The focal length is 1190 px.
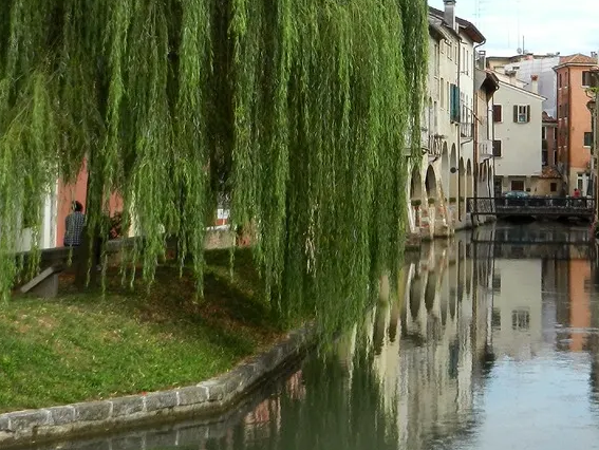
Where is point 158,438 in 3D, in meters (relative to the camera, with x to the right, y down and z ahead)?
(-1.50, 2.29, 13.25)

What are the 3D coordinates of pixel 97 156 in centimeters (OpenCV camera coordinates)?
(-247, -84, 1478)

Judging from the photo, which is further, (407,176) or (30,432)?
(407,176)

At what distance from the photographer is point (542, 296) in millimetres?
31840

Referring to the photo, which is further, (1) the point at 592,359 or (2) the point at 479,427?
(1) the point at 592,359

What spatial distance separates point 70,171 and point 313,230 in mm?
3146

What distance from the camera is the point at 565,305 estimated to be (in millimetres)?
29362

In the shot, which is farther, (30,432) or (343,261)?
(343,261)

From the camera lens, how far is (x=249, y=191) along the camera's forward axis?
1487cm

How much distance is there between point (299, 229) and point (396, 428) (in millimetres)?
2785

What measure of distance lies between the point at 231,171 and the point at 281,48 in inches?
75.7

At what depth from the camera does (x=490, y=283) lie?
35810mm

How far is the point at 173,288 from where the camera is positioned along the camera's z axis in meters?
17.5

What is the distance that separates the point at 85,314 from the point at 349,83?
4375mm

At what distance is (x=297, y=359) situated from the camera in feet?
62.6

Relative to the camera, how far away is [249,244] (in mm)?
16306

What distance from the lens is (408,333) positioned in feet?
77.2

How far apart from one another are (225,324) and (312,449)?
14.6 feet

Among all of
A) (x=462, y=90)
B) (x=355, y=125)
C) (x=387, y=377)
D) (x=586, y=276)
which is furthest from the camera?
(x=462, y=90)

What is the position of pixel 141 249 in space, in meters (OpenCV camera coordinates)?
(-1.98, 0.30, 15.17)

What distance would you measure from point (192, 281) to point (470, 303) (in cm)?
1286

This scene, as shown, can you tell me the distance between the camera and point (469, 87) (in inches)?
2928

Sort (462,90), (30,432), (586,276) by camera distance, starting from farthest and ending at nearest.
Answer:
1. (462,90)
2. (586,276)
3. (30,432)
